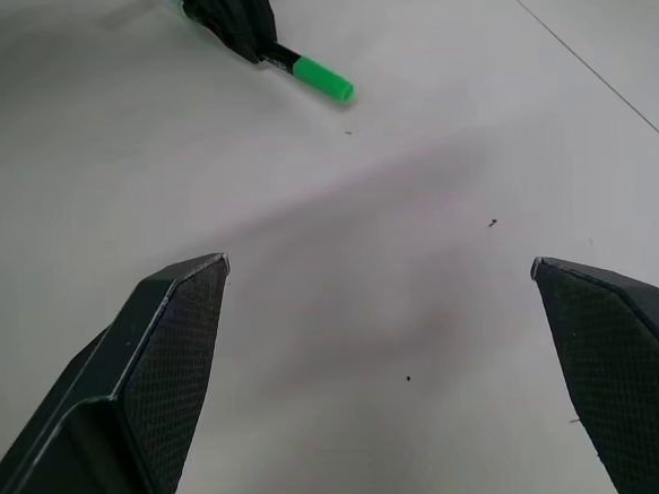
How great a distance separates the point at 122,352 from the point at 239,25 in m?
0.231

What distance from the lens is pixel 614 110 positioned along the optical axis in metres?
0.269

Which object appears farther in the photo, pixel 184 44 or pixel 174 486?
pixel 184 44

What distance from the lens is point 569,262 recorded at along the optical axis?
9.6 cm

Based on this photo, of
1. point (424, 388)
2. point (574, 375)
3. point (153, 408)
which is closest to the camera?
point (153, 408)

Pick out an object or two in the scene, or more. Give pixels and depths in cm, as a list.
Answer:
- cap (322,78): 24.4 cm

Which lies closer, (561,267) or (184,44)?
(561,267)

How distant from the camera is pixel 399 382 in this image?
168mm

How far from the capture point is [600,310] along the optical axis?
78 mm

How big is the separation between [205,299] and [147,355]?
0.026 m

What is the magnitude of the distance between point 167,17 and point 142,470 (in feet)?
1.005

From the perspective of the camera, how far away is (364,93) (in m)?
0.264

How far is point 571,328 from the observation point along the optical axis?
0.089m

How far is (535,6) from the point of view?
0.988ft

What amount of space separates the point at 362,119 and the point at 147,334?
0.215 metres

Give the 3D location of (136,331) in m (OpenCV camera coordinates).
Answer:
(-0.028, 0.012, 0.064)

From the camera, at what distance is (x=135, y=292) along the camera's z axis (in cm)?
7.2

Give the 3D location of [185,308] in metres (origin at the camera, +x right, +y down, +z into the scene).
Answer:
(-0.025, 0.011, 0.077)
